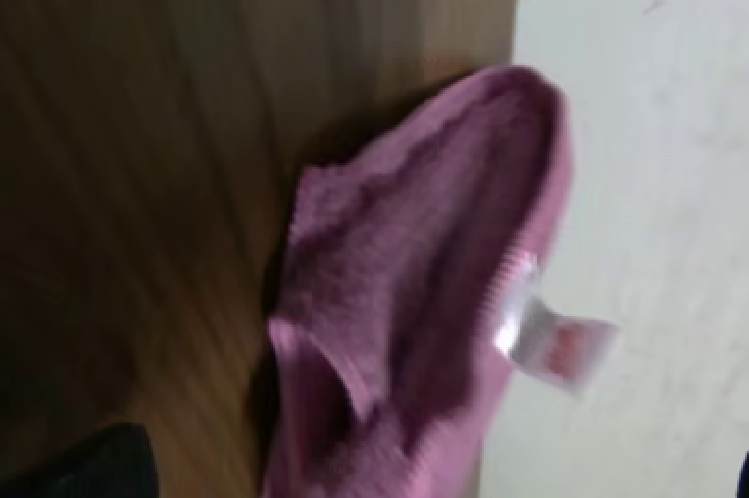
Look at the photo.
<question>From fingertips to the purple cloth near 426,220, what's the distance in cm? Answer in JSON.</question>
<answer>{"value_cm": 5.8}</answer>
